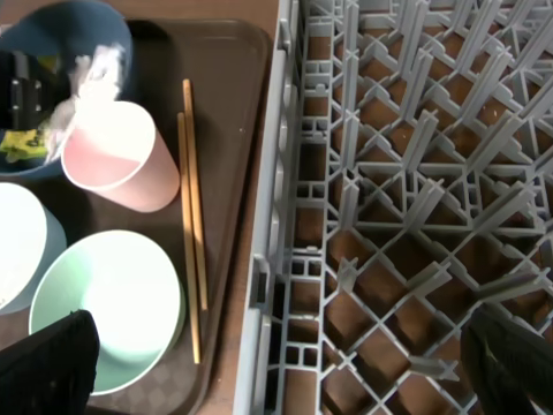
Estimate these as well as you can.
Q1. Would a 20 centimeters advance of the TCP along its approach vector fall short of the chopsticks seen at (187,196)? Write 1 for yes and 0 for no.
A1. 1

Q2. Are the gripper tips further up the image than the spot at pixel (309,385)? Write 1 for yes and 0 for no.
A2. 1

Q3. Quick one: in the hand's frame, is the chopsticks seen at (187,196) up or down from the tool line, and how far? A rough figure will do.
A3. down by 6 centimeters

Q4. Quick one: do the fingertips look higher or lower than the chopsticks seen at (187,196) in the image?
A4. lower

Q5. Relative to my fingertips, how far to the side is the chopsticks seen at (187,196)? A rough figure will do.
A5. left by 8 centimeters

